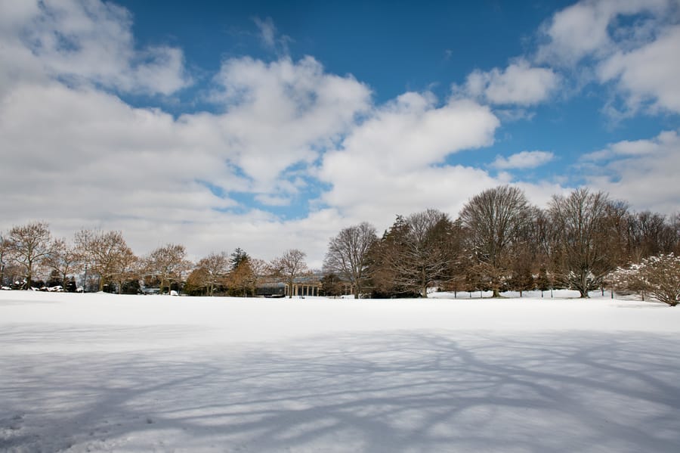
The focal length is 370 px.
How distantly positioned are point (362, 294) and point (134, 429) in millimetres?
52646

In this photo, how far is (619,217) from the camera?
43031mm

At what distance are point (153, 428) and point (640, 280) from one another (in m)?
26.9

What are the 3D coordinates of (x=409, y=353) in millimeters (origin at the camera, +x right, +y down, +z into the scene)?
(1355, 2488, 7250)

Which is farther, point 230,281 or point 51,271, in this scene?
point 230,281

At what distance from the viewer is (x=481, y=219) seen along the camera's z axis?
1647 inches

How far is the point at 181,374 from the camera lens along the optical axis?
5219 mm

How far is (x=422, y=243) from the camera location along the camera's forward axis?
1703 inches

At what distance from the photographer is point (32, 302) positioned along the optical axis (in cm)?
2492

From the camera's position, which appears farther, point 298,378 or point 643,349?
point 643,349

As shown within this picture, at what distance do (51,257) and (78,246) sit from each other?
290 centimetres

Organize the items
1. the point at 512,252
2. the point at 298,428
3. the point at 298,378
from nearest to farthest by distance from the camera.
the point at 298,428
the point at 298,378
the point at 512,252

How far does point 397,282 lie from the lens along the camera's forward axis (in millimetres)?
43188

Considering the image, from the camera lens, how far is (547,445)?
311 centimetres

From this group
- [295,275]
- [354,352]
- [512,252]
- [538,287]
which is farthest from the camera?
[295,275]

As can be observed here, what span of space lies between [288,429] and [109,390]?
97.5 inches

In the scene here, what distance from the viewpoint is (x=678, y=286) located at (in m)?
20.1

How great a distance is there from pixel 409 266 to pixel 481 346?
35.4 meters

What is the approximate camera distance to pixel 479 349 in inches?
306

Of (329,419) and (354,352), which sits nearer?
(329,419)

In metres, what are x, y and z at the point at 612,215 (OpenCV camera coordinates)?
(29.36, -1.22, 39.88)

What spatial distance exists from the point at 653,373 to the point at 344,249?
165 feet

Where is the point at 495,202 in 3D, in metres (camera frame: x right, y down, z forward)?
(17.55, -2.73, 41.81)
